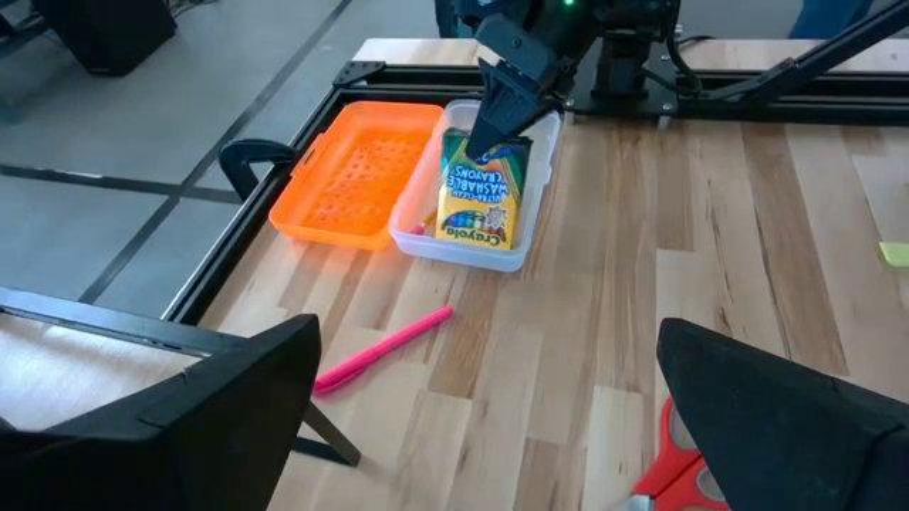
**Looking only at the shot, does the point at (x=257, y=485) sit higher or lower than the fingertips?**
lower

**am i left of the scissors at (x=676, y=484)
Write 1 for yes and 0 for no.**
1

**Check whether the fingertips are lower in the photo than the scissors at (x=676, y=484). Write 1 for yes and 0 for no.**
0

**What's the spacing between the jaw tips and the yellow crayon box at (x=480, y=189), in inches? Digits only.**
12.6

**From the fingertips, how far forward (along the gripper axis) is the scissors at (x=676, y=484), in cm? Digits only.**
13.0

